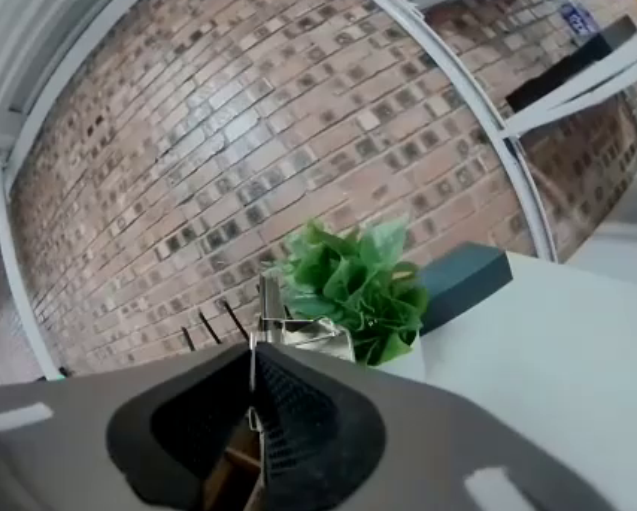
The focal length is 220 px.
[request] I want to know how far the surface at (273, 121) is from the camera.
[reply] I'd estimate 531 millimetres.
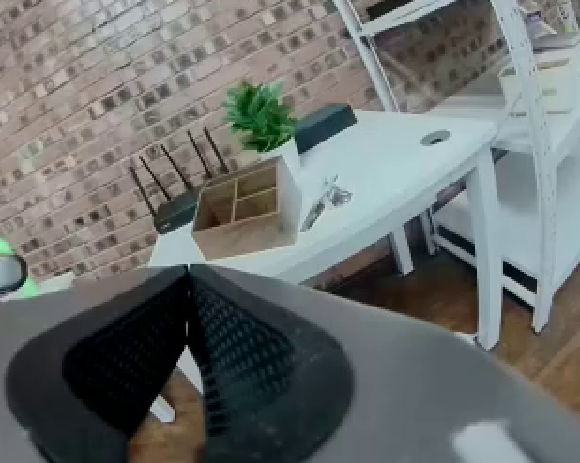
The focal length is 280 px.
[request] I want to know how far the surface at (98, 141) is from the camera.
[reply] I'd estimate 829 millimetres.
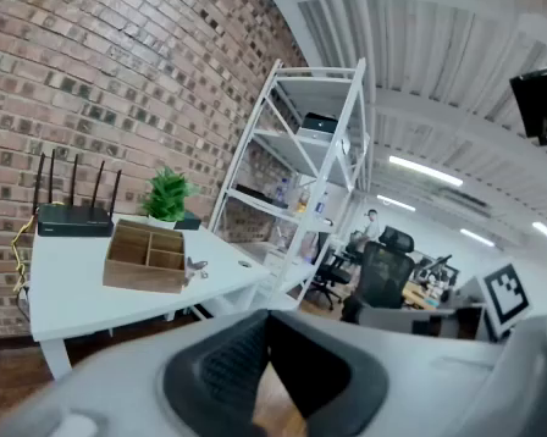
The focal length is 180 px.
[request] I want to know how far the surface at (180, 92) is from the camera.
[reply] I'd estimate 697 millimetres.
